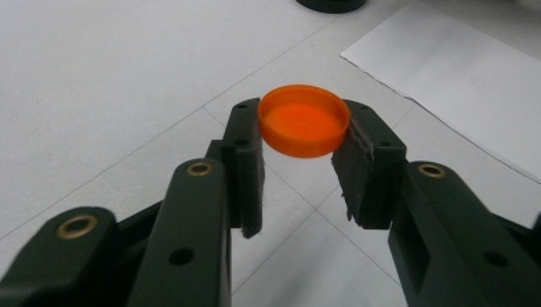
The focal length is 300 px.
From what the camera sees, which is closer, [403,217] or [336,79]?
[403,217]

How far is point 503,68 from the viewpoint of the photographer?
213 mm

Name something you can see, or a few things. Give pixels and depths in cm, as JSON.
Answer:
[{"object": "small orange cap", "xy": [302, 121], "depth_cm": 10.5}]

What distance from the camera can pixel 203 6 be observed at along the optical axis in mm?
239

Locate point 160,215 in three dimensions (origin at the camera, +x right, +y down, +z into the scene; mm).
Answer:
(-23, 13, 64)

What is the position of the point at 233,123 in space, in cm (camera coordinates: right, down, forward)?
(-1.2, -0.9, 9.6)

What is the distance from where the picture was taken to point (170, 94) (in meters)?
0.189

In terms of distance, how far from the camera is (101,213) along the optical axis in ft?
0.212

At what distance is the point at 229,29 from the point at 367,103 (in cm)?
11.6

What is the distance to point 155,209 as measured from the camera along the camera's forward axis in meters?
0.078

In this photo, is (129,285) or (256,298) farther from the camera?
(256,298)

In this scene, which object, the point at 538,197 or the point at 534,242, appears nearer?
the point at 534,242

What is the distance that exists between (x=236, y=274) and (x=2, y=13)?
255 mm

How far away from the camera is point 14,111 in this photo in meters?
0.178

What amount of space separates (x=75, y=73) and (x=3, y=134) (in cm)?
5.3

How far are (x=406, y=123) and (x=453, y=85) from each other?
5.4cm

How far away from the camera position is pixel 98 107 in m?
0.182

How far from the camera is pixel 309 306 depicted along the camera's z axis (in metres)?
0.129
